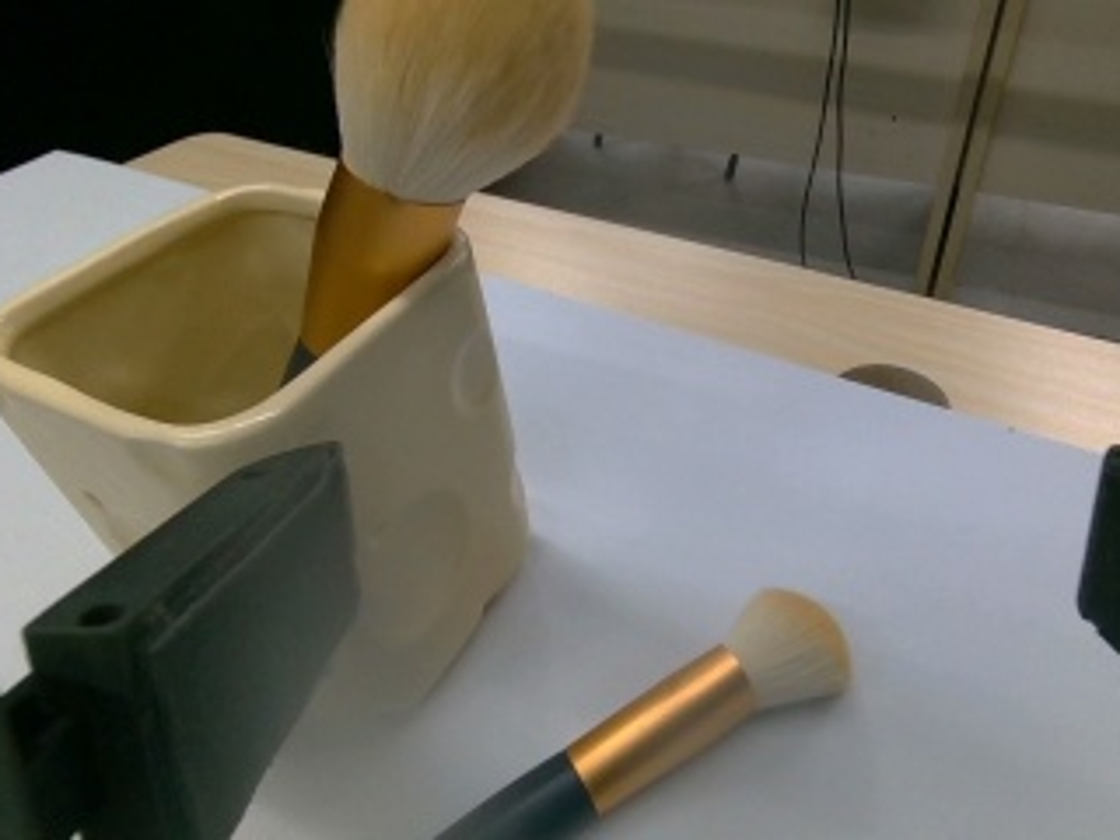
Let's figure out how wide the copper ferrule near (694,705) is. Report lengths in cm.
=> 1.7 cm
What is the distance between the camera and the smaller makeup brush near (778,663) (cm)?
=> 18.7 cm
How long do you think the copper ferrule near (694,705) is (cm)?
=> 4.5 cm
